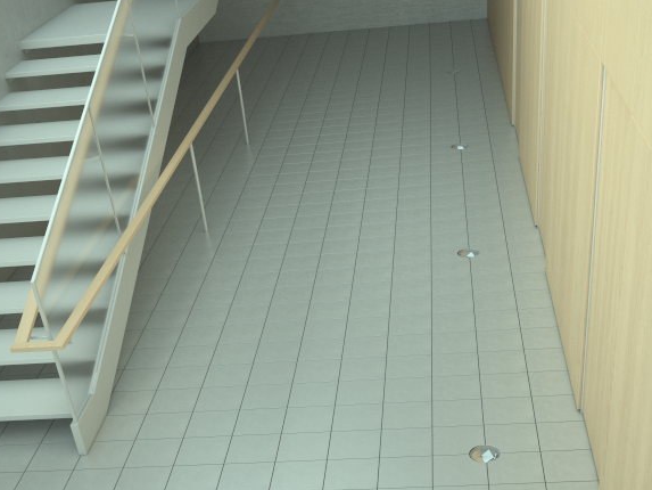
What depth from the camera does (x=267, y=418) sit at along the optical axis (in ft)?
20.8

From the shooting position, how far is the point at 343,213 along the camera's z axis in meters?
9.73

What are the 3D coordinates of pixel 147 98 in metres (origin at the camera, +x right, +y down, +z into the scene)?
(-1.44, -1.11, 8.58)

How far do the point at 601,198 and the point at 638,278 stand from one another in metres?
1.30

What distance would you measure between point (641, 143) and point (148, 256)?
5.81m

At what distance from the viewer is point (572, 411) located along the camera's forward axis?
6.05 metres

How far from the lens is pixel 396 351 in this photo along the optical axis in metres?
7.04

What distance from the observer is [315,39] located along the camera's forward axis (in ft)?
55.9

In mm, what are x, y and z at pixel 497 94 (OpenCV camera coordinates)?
(2133, -1772, 13020)

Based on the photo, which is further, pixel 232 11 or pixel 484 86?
pixel 232 11

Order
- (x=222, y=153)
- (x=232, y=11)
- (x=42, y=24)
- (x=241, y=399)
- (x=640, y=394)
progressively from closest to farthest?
1. (x=640, y=394)
2. (x=241, y=399)
3. (x=42, y=24)
4. (x=222, y=153)
5. (x=232, y=11)

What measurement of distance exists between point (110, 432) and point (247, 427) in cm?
92

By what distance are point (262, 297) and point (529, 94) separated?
317 centimetres

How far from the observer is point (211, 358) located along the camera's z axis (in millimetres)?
7233

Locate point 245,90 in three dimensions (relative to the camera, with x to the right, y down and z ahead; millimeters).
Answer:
(-1094, -1988, 14479)

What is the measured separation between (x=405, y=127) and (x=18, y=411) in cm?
685

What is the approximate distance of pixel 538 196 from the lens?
28.9 feet

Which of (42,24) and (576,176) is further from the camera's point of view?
(42,24)

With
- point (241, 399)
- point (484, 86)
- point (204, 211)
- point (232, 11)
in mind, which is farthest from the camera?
point (232, 11)

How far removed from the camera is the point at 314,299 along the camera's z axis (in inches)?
315

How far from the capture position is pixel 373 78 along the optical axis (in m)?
14.4

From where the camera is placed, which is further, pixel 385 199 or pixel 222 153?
pixel 222 153

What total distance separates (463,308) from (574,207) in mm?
1546
